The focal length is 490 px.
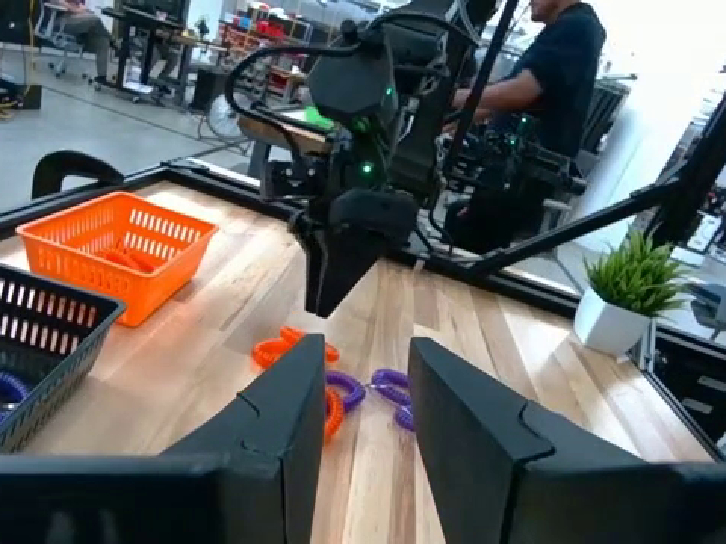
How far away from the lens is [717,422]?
0.774 m

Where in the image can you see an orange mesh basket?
(117,248)

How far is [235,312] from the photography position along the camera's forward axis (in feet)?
1.515

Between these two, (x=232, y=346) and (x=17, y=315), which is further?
(x=232, y=346)

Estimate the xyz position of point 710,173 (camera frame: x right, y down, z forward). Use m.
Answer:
(0.454, -0.130, 0.668)

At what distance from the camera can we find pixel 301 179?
398 mm

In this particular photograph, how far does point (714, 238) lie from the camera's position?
3096mm

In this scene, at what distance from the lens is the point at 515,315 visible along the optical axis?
701mm

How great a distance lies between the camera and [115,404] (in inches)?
11.92

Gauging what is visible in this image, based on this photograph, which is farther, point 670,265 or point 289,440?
point 670,265

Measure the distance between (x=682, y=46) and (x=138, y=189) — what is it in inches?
150.01

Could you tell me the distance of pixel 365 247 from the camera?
1.321 feet

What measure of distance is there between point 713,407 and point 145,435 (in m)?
0.816

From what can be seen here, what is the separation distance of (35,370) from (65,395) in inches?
1.72

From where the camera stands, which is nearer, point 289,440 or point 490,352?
point 289,440

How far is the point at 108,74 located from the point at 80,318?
4432 millimetres

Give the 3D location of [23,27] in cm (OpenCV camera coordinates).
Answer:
(-255.0, -183.6, 350.1)

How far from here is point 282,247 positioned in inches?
25.98
